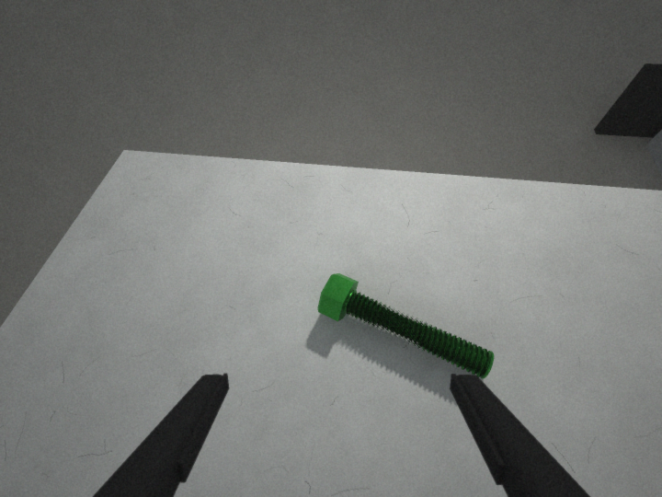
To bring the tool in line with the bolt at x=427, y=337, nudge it right.
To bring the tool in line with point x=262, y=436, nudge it left.
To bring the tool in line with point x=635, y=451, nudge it right.
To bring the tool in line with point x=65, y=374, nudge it left.
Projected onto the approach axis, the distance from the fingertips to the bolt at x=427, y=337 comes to 11.0 centimetres.
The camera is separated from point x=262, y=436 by 21.3 centimetres.
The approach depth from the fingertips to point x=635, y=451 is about 7.4 centimetres.
